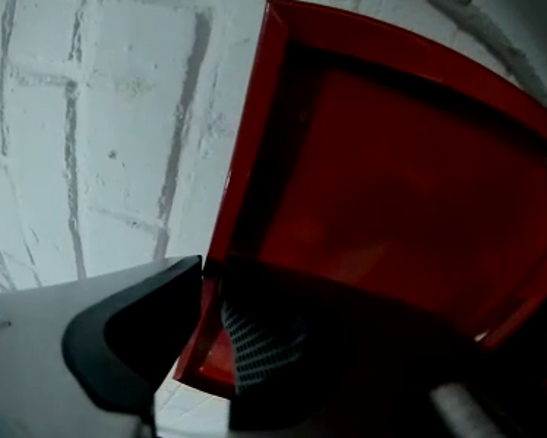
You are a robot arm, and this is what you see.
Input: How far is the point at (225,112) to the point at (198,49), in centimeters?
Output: About 3.4 cm.
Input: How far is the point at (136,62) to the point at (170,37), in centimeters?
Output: About 2.1 cm.
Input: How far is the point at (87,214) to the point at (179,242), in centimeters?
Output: About 6.8 cm.
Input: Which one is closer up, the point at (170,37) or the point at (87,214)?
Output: The point at (170,37).
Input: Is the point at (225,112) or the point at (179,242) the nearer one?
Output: The point at (225,112).
